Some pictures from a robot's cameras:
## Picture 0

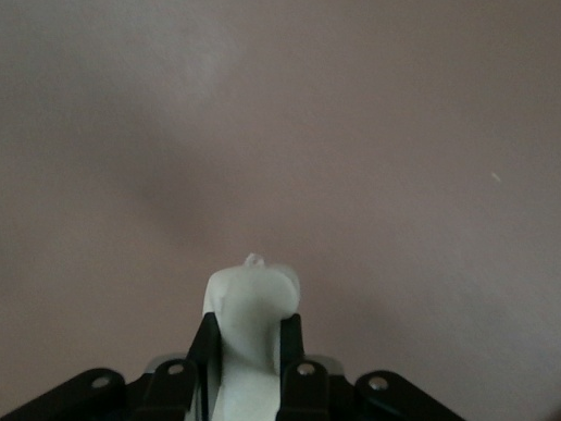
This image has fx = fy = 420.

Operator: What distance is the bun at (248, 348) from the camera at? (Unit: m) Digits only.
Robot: 0.152
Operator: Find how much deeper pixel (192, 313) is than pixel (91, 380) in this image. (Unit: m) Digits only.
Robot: 0.202
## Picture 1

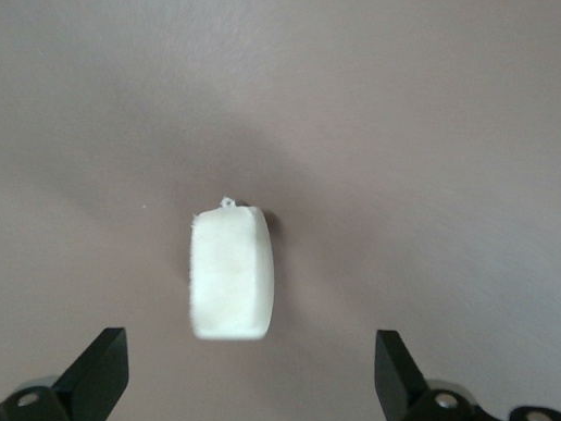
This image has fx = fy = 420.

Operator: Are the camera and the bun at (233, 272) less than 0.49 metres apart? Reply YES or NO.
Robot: YES
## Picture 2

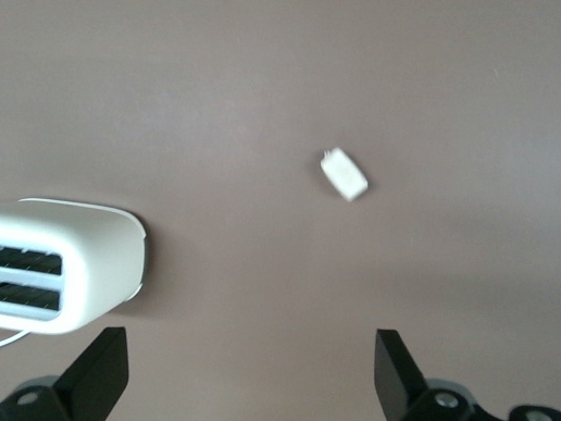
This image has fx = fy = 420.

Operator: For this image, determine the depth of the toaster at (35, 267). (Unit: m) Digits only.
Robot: 0.499
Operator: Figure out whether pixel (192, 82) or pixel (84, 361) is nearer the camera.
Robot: pixel (84, 361)
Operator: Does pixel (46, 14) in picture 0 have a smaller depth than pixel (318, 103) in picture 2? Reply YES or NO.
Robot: YES
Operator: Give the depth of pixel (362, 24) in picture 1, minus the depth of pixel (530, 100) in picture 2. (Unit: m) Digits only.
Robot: -0.324
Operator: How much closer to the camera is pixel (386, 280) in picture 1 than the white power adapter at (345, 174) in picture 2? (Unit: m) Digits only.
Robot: 0.314
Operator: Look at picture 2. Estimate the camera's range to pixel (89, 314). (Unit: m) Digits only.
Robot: 0.498
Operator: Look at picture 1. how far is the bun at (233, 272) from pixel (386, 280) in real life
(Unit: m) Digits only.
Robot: 0.090
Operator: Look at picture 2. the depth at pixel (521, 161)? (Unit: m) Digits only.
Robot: 0.548
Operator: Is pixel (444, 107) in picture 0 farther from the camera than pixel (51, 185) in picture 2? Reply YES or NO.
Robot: NO
